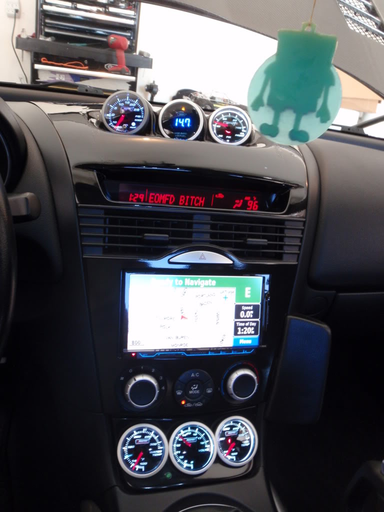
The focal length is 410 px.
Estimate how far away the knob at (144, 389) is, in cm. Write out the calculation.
Endpoints: (142, 374), (142, 408)
Physical size ≈ 3.7 cm
Size in the image = 408 - 374 = 34 px
Distance = focal length · physical size / size in the image = 410 · 3.7 / 34 = 44.6 cm
